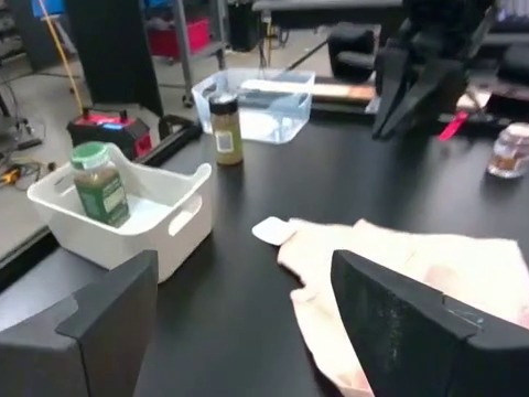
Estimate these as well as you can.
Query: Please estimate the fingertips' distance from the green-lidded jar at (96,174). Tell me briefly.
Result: 34.7 cm in a straight line.
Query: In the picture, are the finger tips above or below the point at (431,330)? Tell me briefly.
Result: In the picture, the finger tips are above the point at (431,330).
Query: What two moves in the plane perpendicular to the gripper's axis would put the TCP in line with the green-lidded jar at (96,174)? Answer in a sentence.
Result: It's 14.9 cm left and 5.8 cm down in the gripper's frame.
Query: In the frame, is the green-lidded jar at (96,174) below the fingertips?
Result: No.
